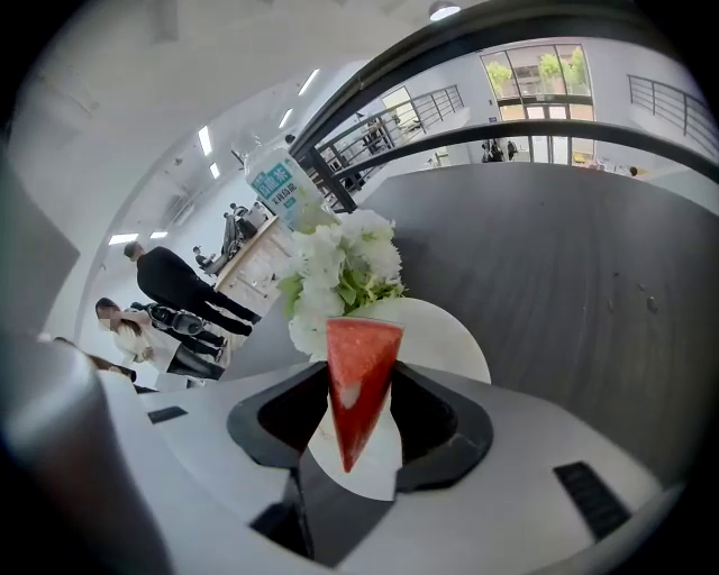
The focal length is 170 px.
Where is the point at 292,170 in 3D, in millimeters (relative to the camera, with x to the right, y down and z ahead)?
(-79, -134, 174)

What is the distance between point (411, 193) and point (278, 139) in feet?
23.935

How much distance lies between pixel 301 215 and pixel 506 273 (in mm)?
224

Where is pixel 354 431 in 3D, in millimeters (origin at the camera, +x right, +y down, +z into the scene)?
(-3, 78, 72)

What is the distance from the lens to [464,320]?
0.118 metres

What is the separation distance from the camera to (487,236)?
149 millimetres

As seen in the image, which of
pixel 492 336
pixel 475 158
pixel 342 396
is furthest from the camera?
pixel 475 158

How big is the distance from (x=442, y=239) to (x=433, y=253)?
0.86 inches

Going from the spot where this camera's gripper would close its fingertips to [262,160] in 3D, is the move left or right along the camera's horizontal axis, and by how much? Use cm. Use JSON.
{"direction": "left", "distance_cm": 10.3}

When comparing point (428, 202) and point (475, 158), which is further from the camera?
point (475, 158)

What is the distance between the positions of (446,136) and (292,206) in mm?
388

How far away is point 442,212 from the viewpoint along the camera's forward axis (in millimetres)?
207

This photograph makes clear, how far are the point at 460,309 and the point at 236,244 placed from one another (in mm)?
2154

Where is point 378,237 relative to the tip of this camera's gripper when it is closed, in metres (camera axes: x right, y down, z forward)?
(0.027, -0.100, 0.069)

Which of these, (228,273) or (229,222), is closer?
(228,273)

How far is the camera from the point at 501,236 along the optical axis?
5.47 inches

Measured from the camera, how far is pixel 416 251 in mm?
193

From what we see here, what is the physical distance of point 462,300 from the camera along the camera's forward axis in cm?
12.9

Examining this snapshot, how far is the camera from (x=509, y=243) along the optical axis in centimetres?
13.0

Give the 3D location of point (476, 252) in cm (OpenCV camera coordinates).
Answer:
(11.5, -3.0, 14.6)

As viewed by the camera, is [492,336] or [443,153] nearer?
[492,336]

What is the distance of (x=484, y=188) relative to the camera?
18.9cm

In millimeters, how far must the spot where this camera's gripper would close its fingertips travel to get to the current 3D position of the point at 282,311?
210

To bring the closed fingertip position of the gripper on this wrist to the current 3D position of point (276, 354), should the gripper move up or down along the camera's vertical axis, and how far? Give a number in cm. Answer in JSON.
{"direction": "down", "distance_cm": 4.9}

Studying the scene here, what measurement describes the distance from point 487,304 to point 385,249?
0.348 feet

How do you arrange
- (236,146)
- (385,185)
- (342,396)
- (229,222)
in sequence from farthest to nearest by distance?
(229,222), (385,185), (236,146), (342,396)

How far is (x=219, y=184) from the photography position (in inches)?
183.34
